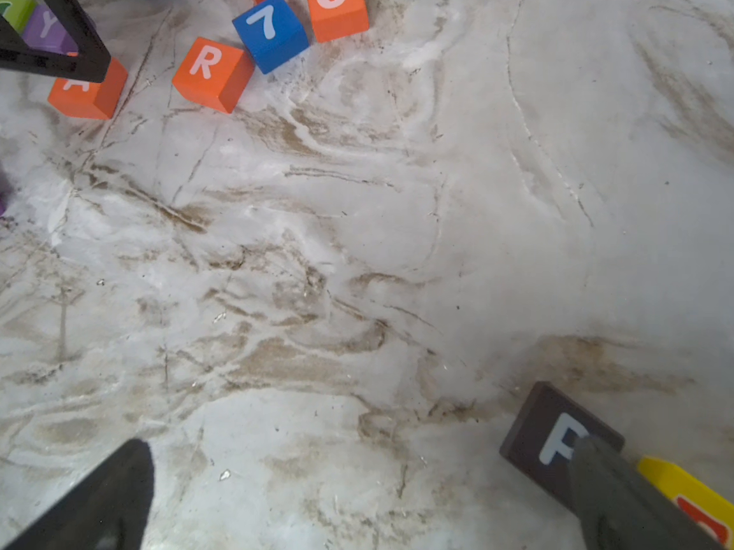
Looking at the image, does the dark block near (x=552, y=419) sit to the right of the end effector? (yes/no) yes
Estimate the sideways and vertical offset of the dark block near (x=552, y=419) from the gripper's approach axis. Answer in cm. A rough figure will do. 7 cm to the right, 4 cm down
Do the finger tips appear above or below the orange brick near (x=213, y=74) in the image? below
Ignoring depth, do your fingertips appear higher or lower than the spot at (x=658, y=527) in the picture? higher
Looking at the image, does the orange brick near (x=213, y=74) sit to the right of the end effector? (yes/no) no
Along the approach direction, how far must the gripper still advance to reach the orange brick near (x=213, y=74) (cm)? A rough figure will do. about 16 cm
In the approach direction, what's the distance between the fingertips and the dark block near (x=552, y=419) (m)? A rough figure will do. about 0.04 m
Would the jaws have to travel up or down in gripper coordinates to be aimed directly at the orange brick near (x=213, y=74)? up
